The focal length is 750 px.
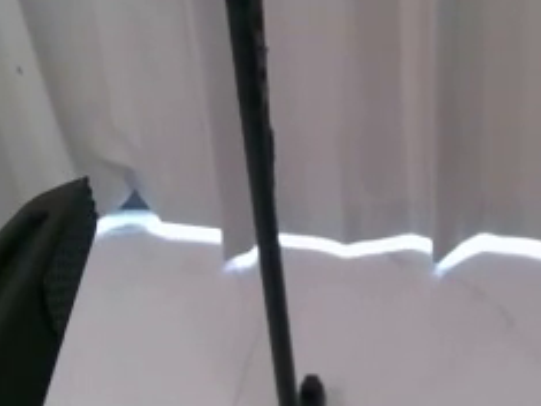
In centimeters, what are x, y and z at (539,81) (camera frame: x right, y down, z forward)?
(46.9, -20.9, 127.6)

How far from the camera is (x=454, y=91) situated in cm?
130.4

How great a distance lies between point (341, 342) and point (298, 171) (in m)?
0.354

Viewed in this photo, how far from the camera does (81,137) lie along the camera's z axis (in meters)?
1.466

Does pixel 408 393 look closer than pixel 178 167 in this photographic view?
Yes

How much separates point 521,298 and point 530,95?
358 millimetres

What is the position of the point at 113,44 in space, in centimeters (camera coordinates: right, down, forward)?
(-27.3, -27.7, 135.2)

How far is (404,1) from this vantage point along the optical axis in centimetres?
124.9

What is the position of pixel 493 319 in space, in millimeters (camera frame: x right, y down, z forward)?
(384, 200, 1257)

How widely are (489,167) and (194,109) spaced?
21.73 inches

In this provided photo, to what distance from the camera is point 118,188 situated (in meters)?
1.505

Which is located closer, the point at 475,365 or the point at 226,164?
the point at 475,365

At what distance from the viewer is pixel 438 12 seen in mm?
1230

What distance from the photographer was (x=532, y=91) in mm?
1286

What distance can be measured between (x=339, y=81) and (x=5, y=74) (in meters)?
0.611

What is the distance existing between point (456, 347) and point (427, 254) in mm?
254

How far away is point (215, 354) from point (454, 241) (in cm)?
50.3

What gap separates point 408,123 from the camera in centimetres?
134.7

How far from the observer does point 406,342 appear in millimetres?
1233

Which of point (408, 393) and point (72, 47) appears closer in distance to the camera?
point (408, 393)

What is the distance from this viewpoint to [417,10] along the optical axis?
4.090ft
